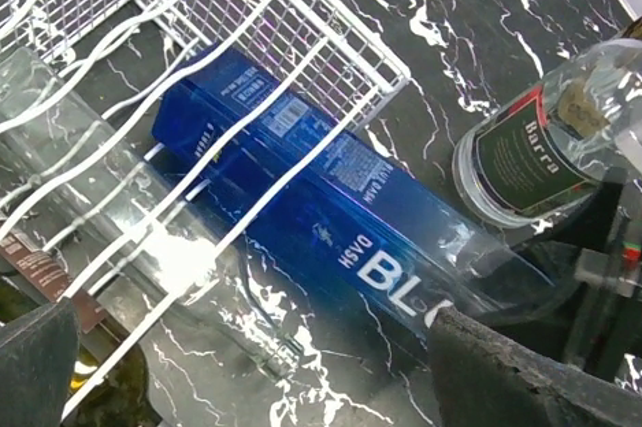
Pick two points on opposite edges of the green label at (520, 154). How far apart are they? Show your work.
True size ≈ 7.6 cm
Endpoints: (499, 118), (552, 209)
Size in the image = √((552 - 499)² + (209 - 118)²) = 105 px
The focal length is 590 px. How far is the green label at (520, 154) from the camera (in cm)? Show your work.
Depth = focal length · true size / size in the image = 590 · 7.6 / 105 = 42.7 cm
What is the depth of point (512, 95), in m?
0.534
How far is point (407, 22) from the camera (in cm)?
52.3
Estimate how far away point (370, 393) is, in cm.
42.6
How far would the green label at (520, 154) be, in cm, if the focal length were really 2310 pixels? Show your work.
Depth = focal length · true size / size in the image = 2310 · 7.6 / 105 = 167.2 cm
